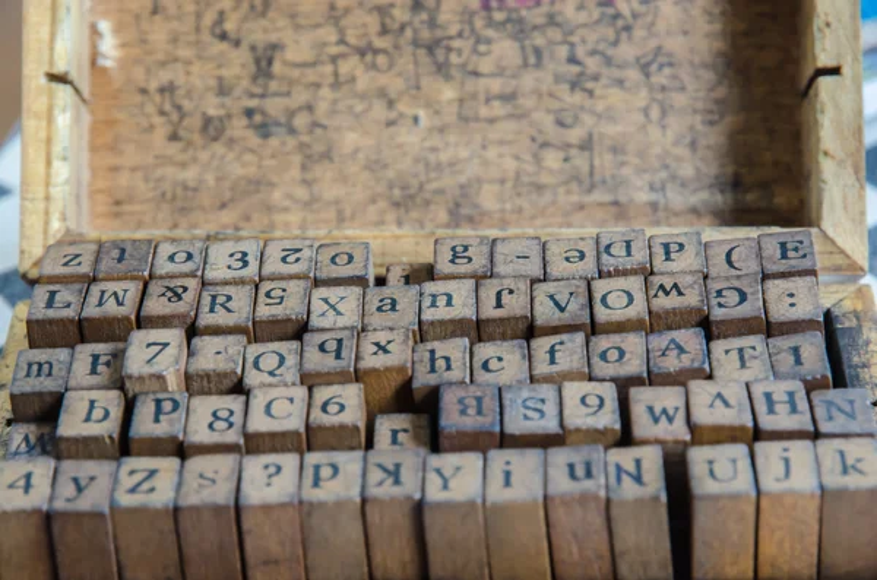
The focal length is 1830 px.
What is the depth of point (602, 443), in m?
0.288
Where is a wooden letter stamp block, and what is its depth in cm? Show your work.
Position in the image: (38, 383)
Edges: (25, 420), (54, 348)
Apparent span = √((54 - 25)² + (420 - 348)²) = 78 px
Physical span ≈ 1.3 cm
Distance from the camera = focal length · physical span / apparent span = 1830 · 1.3 / 78 = 30.5 cm
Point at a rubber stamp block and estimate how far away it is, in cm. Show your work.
Position in the image: (437, 370)
Edges: (415, 406), (459, 339)
Apparent span = √((459 - 415)² + (406 - 339)²) = 80 px
Physical span ≈ 1.3 cm
Distance from the camera = focal length · physical span / apparent span = 1830 · 1.3 / 80 = 29.7 cm
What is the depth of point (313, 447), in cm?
29.3
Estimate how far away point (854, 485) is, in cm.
27.3
